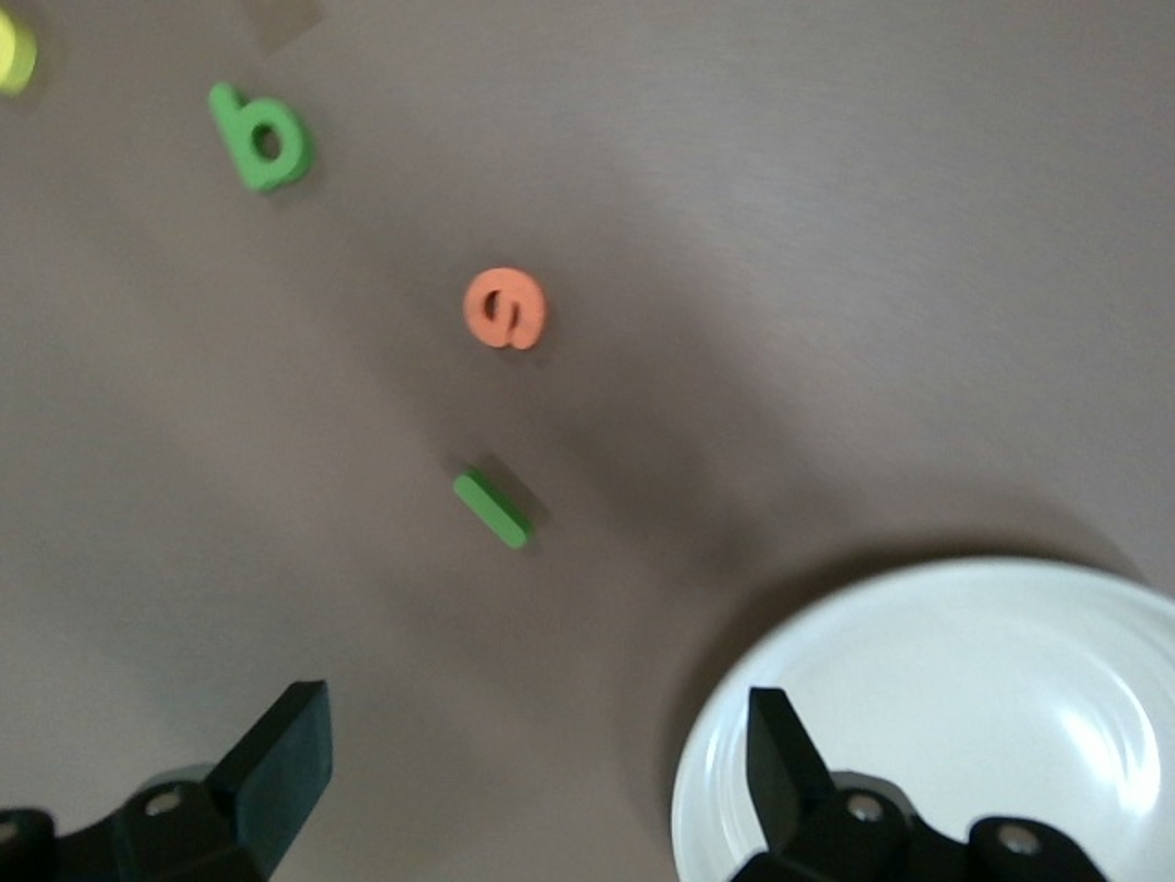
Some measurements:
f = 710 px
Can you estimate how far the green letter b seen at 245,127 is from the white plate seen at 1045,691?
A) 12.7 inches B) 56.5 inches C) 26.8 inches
A

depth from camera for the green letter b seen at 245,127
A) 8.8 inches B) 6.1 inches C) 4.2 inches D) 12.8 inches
A

